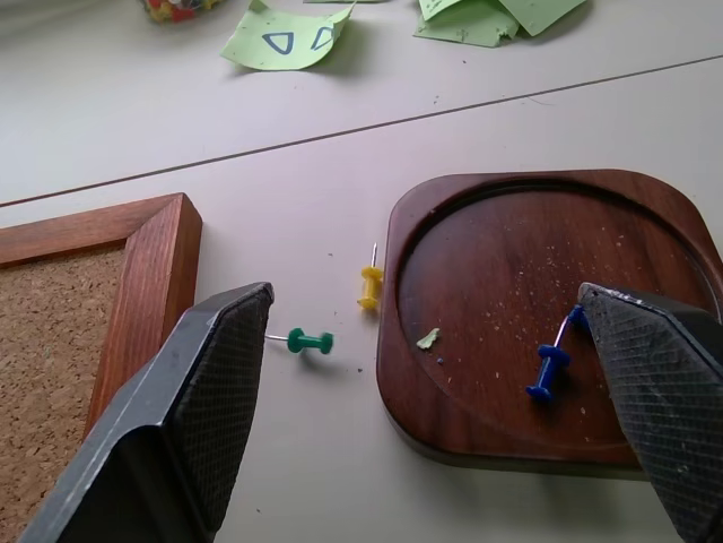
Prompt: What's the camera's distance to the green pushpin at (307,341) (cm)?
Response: roughly 13.2 cm

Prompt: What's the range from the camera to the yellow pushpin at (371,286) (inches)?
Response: roughly 5.6 in

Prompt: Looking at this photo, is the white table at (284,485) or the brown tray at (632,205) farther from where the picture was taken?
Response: the brown tray

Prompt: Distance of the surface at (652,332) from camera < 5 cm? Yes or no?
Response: no

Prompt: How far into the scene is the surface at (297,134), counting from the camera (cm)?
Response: roughly 19.9 cm

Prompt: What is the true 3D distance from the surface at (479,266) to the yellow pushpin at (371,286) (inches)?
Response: roughly 1.3 in

